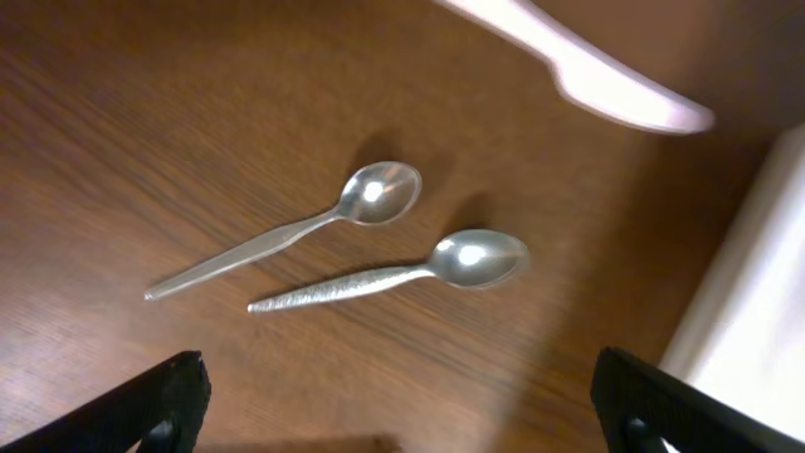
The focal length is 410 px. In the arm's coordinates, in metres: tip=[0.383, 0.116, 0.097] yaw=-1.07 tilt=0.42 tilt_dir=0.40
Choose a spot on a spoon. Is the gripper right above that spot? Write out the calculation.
Spoon: pixel (381, 189)
Going straight down, the gripper lands at: (392, 290)
Gap right in the picture ≈ -0.005 m
Gap up in the picture ≈ 0.049 m
Picture right, in the arm's axes = (cos(yaw), sin(yaw)) = (cos(-1.07), sin(-1.07)) = (0.480, -0.877)
Picture up, in the arm's axes = (-sin(yaw), cos(yaw)) = (0.877, 0.480)
Move = gap right × picture right + gap up × picture up = -0.005 × (0.480, -0.877) + 0.049 × (0.877, 0.480) = (0.041, 0.028) m
New position = tip + move = (0.383, 0.116) + (0.041, 0.028) = (0.424, 0.144) m
Distance to move = √(0.041² + 0.028²) = 0.050 m
Lined up (within 0.02 m)? 0.050 ≥ 0.02, so no
